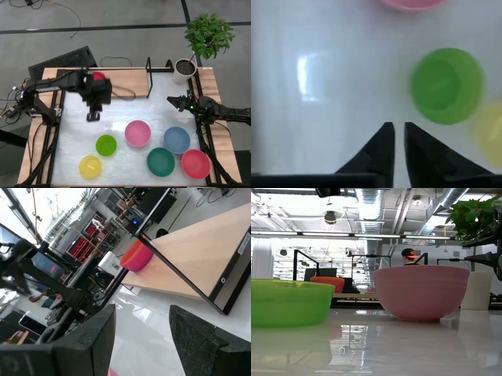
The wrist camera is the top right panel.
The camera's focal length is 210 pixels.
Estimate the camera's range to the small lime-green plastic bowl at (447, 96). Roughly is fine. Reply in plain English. The small lime-green plastic bowl at (447, 96) sits 37 centimeters from the camera.
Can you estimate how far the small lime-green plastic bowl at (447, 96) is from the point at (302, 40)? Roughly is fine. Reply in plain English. distance from the point at (302, 40) to the small lime-green plastic bowl at (447, 96) is roughly 26 centimeters
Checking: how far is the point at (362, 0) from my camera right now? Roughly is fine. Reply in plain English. The distance between the lens and the point at (362, 0) is 34 centimeters.
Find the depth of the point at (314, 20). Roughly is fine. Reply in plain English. The range from the camera to the point at (314, 20) is 33 centimeters.
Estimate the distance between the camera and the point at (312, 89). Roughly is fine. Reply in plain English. The point at (312, 89) has a depth from the camera of 34 centimeters.
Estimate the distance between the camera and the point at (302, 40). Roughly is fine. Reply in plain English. The point at (302, 40) sits 33 centimeters from the camera.
